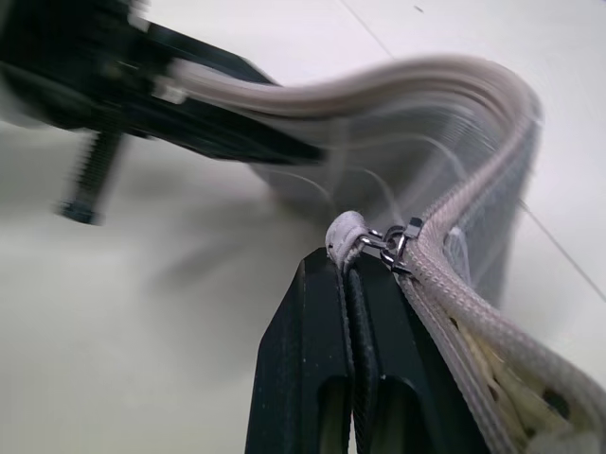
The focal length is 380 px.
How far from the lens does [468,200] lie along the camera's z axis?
0.092 meters

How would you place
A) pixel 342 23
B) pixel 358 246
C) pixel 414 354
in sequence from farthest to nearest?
pixel 342 23, pixel 358 246, pixel 414 354

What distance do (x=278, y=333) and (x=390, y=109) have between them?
0.082 meters

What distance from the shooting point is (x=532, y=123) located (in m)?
0.098

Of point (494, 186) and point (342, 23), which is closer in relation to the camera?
point (494, 186)

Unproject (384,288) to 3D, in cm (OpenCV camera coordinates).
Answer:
(1.6, 1.1, 6.9)

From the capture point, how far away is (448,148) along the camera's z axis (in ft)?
0.389

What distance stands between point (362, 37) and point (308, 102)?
0.256 m

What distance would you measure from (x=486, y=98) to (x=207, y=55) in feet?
0.298

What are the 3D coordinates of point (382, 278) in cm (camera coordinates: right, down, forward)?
(1.6, 1.0, 7.2)

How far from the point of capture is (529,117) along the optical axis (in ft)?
0.321

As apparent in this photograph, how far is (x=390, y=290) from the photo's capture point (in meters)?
0.069

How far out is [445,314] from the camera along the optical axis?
0.066 meters

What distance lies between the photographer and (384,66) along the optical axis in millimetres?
107

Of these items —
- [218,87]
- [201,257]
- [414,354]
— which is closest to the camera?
[414,354]

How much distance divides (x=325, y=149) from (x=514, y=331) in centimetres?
8.8

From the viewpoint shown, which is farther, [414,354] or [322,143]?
[322,143]

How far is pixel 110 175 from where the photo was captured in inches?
5.54

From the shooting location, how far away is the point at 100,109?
130 millimetres

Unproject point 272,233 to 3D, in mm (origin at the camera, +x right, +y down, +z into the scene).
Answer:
(-13, 3, 192)

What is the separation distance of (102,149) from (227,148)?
1.85 inches

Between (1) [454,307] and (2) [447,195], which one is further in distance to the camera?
(2) [447,195]
